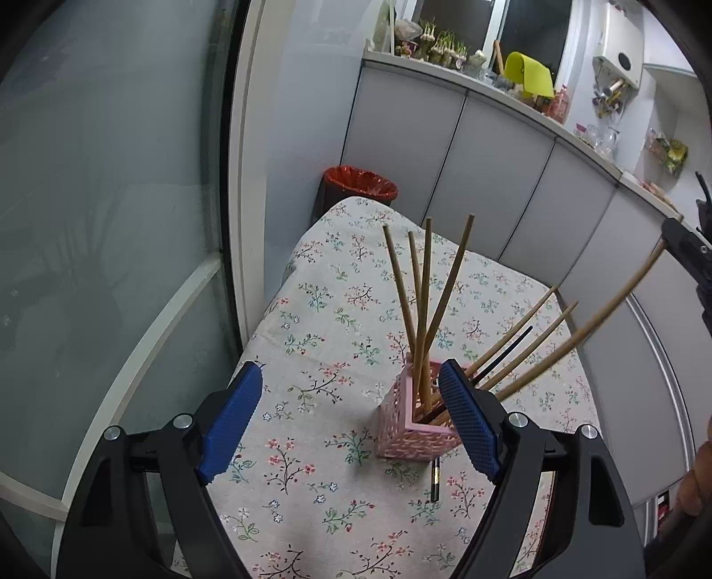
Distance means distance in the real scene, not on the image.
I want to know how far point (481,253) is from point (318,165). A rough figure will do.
Looks like 31 inches.

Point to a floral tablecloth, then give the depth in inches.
(321,321), 15 inches

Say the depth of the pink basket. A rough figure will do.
Its depth is about 7 inches.

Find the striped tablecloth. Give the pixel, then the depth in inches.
I don't see a striped tablecloth.

